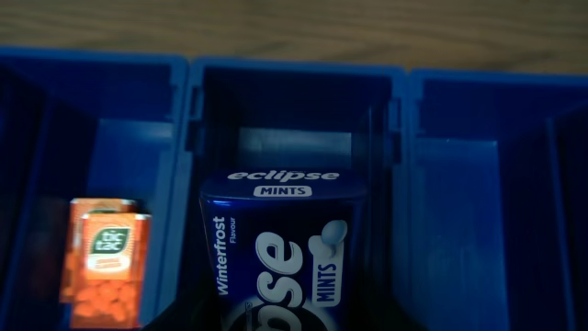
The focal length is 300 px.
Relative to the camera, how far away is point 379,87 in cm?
15.2

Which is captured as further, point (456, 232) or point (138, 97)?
point (456, 232)

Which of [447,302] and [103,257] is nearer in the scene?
[103,257]

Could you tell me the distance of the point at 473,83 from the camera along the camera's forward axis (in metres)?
0.14

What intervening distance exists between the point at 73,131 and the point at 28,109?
0.03 metres

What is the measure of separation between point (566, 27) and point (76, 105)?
36.4 cm

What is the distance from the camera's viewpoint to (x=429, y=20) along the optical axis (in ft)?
0.79

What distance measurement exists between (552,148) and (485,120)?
0.04m

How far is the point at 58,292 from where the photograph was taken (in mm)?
174

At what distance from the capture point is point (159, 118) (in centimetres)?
20.6

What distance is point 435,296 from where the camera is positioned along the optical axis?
0.20 meters

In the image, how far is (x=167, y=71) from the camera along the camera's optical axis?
14.9 cm

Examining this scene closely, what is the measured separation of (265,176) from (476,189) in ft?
0.63

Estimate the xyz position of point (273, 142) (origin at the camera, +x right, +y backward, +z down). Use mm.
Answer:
(-13, -211, -18)

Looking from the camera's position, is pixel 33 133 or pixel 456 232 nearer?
pixel 33 133

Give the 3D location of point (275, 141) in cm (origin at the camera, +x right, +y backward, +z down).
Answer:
(-1.2, -21.1, -1.9)

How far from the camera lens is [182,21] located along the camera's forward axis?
24.1 cm
